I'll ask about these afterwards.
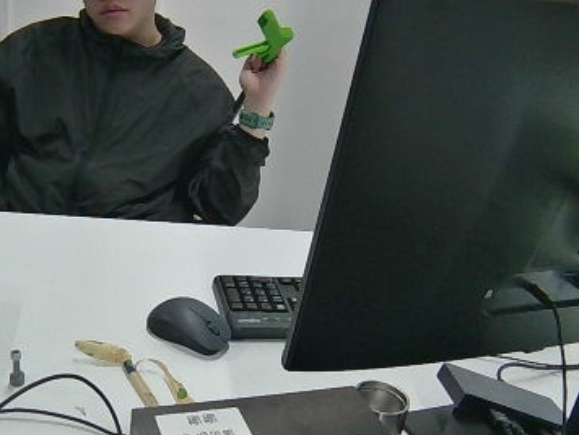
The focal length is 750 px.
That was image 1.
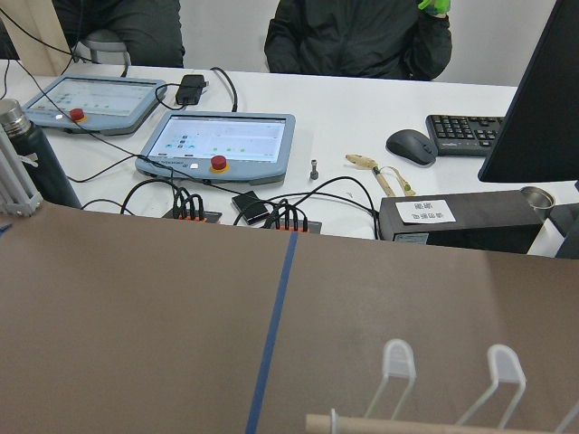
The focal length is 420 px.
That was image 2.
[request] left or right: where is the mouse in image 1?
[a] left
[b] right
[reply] [a] left
